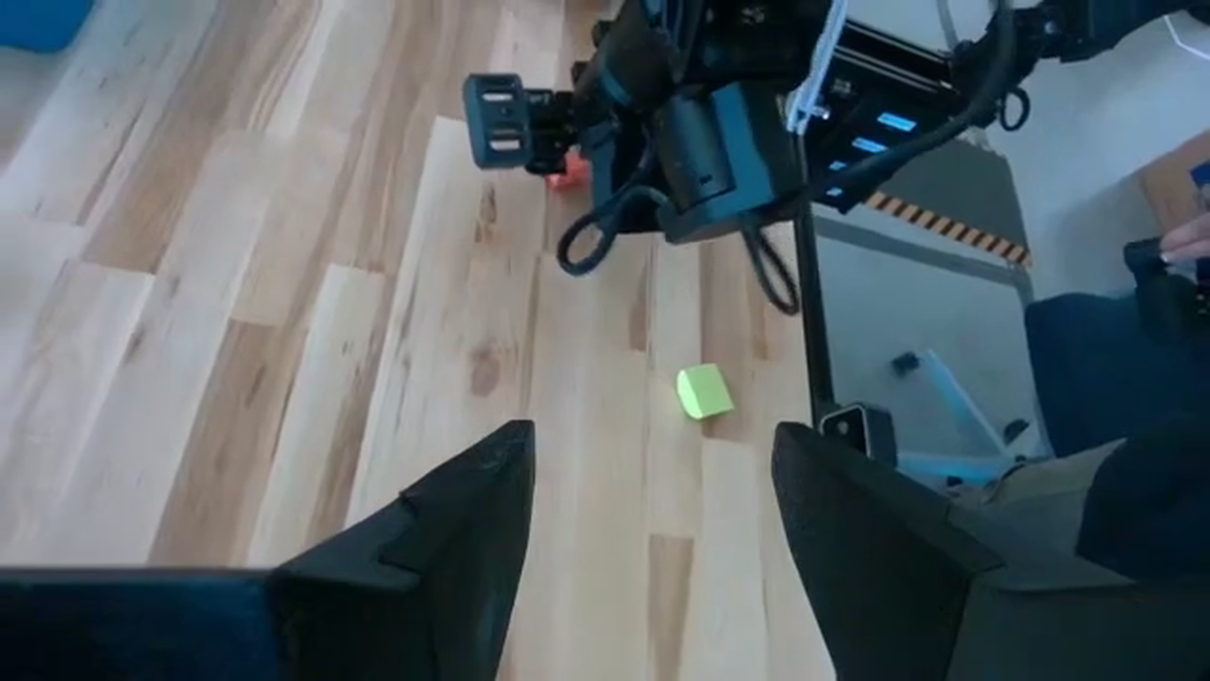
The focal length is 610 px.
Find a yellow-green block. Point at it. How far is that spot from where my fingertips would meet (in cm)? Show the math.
Where the fingertips would meet: at (666, 453), depth ≈ 11.0 cm
Yellow-green block: at (704, 394), depth ≈ 42.4 cm
Forward = object depth − fingertip depth = 42.4 − 11.0 = 31.4 cm
Right of the fingertips ≈ 5.5 cm
Down from the fingertips ≈ 1.4 cm
Straight-line distance = √(forward² + right² + down²) = √(31.4² + 5.5² + 1.4²) = 31.9 cm
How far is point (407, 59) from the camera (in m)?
0.474
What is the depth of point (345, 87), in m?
0.445
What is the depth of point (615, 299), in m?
0.450
